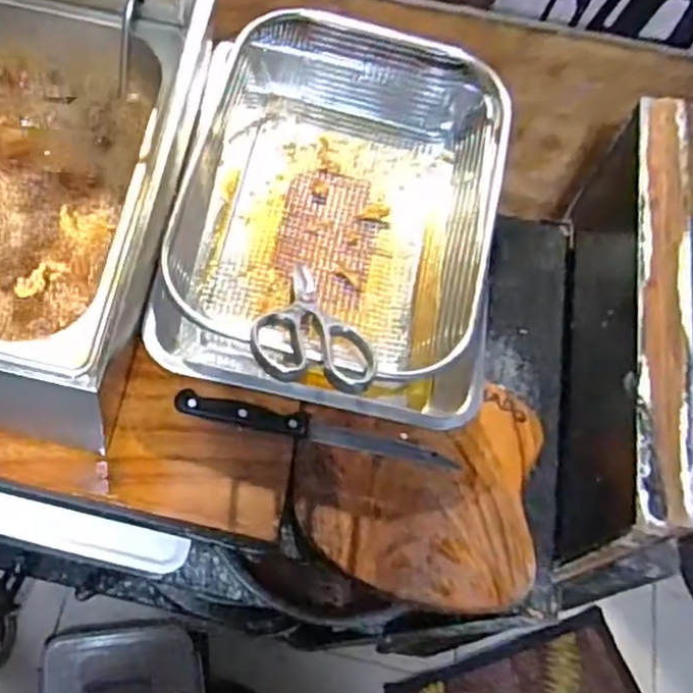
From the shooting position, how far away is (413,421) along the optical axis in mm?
628

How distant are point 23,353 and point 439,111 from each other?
520 mm

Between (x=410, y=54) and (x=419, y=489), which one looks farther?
(x=410, y=54)

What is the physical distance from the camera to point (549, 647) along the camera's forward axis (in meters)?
1.571

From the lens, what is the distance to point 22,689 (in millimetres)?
1239

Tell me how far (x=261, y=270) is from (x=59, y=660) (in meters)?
0.862

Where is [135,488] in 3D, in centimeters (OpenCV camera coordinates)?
(-18.4, 12.3, 58.3)

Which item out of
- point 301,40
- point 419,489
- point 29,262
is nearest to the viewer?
point 29,262

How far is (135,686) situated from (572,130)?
1.072 meters

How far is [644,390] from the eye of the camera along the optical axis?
23.24 inches

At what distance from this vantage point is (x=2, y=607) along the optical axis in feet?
4.180

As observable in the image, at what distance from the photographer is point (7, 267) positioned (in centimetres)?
52.2

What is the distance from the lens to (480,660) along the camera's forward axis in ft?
4.828

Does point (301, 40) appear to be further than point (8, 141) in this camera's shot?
Yes

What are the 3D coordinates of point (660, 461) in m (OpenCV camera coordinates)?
(0.209, 0.085, 0.572)

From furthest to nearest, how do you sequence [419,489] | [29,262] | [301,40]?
1. [301,40]
2. [419,489]
3. [29,262]

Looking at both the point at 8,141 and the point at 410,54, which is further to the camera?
the point at 410,54

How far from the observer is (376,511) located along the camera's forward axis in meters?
0.624

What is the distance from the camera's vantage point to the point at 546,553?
0.674 m

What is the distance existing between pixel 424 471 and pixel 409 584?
10.0 centimetres

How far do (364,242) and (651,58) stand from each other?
33.6 centimetres

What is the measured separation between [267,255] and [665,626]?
137.3cm

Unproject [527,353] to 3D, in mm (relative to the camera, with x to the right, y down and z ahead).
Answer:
(161, 11, 762)
